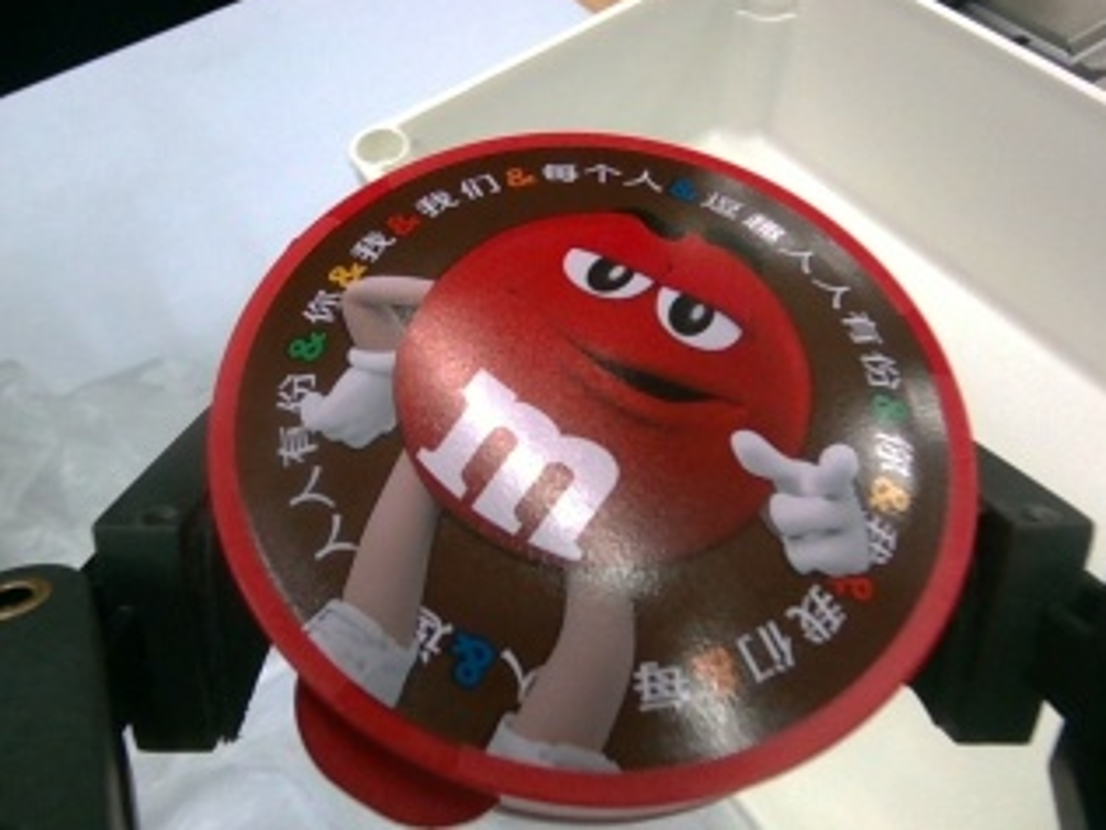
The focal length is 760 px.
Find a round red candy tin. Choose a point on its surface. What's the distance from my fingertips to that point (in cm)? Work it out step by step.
Where the fingertips would meet: pixel (573, 453), depth ≈ 11.2 cm
Round red candy tin: pixel (593, 488), depth ≈ 6.9 cm
Ahead = object depth − fingertip depth = 6.9 − 11.2 = -4.3 cm
Right of the fingertips ≈ -0.2 cm
Down from the fingertips ≈ 0.1 cm
Distance = √(ahead² + right² + down²) = √((-4.3)² + (-0.2)² + 0.1²) = 4.3 cm
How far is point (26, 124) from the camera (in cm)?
40.0
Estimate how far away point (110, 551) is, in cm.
6.8
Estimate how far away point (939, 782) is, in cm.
20.8
